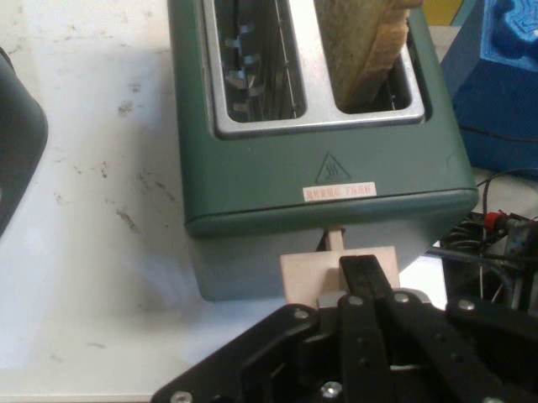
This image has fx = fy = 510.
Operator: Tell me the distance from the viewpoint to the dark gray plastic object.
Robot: The camera is 34.6 cm from the dark gray plastic object.
